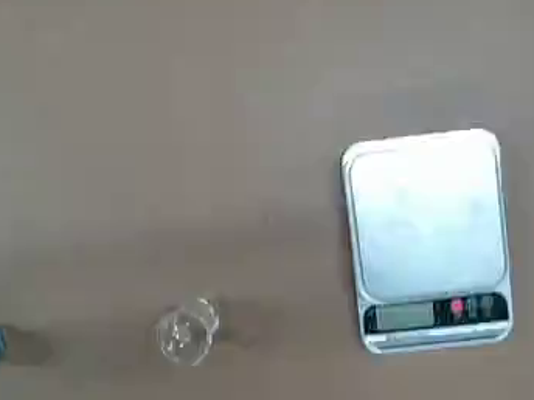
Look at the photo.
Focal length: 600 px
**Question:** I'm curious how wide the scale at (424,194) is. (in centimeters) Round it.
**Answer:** Looks like 14 centimeters.

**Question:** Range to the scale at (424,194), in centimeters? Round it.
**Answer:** Estimated at 55 centimeters.

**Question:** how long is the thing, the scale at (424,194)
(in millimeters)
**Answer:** Somewhere around 205 millimeters.

